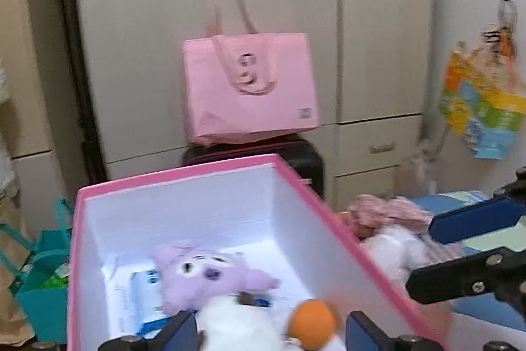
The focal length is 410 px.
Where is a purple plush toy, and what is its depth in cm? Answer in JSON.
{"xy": [195, 275], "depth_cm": 33.7}
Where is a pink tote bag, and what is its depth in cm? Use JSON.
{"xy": [249, 87], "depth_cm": 95.3}
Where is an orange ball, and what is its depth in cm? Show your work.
Pixel: (311, 326)
Opposite edges: (297, 340), (328, 305)
Apparent span = sqrt((328 - 297)^2 + (340 - 305)^2) = 47 px
True span ≈ 4.0 cm
Distance from the camera = focal length * true span / apparent span = 410 * 4.0 / 47 = 34.9 cm
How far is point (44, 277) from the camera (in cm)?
95.6
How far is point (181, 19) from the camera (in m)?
0.915
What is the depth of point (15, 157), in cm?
105.0
